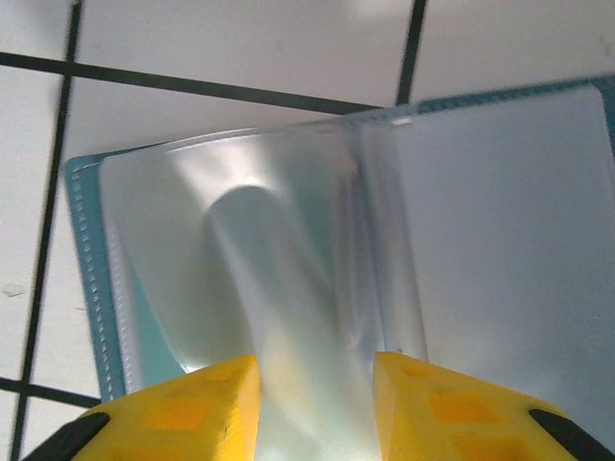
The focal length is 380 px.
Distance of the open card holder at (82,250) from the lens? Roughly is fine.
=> about 11 cm
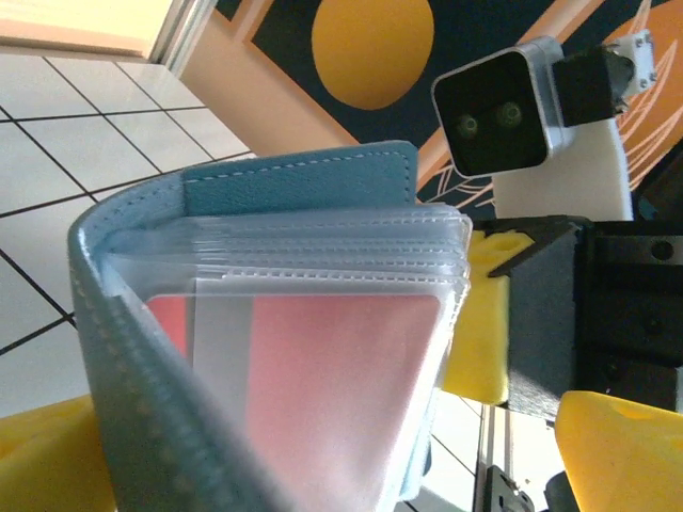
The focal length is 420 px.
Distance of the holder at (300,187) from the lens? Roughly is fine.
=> about 9 cm
